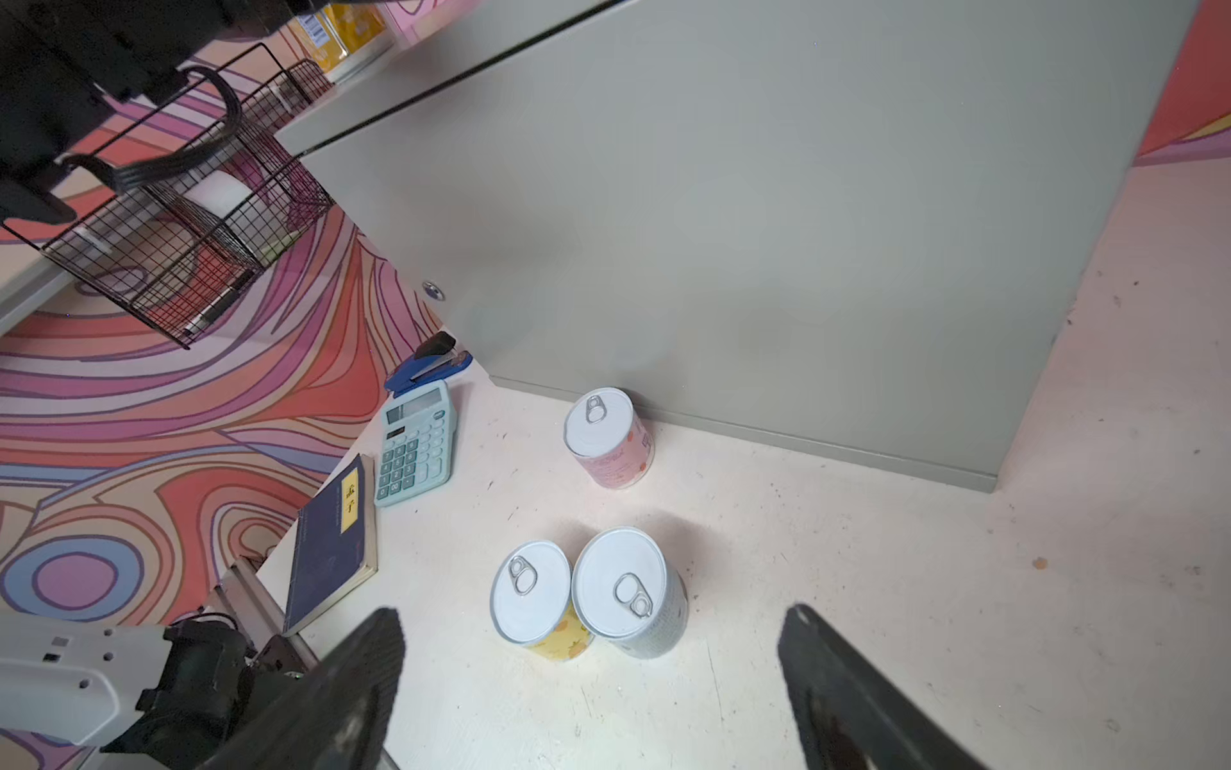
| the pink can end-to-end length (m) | 0.09 |
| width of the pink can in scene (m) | 0.07 |
